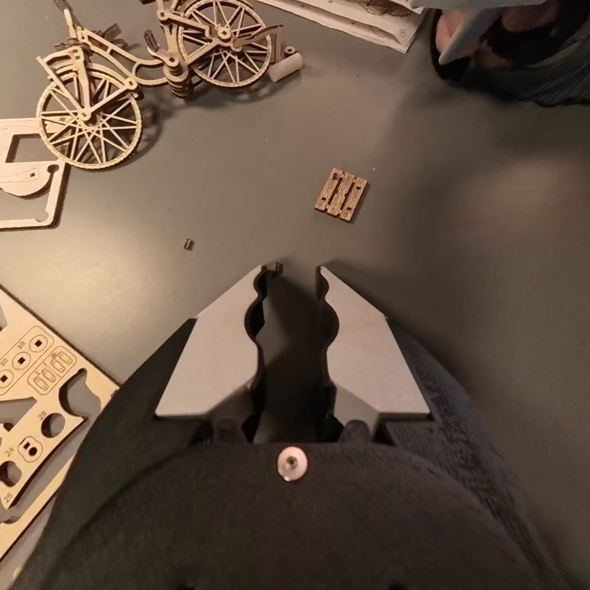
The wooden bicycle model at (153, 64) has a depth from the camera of 173 mm.
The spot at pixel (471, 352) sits 143 mm from the camera.
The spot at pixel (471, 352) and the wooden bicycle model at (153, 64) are 282 mm apart.
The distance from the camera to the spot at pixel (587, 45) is 156 mm.
